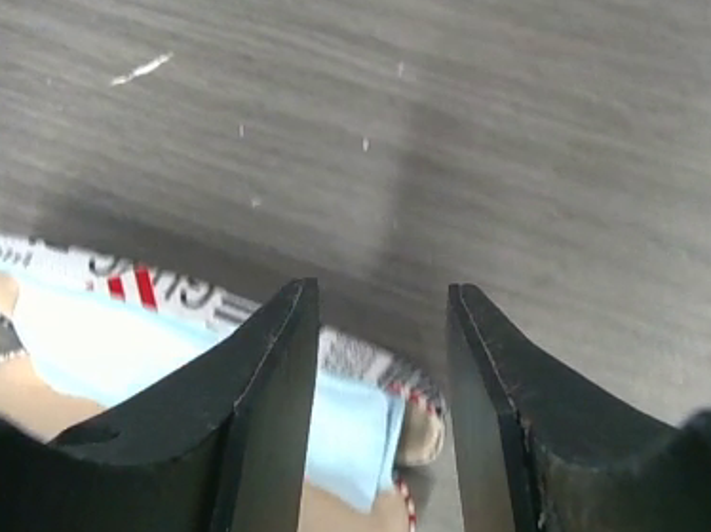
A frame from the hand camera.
1. Is the light blue cloth at (94, 348) at a distance of less than 33 cm from the tips of the gripper fingers?
Yes.
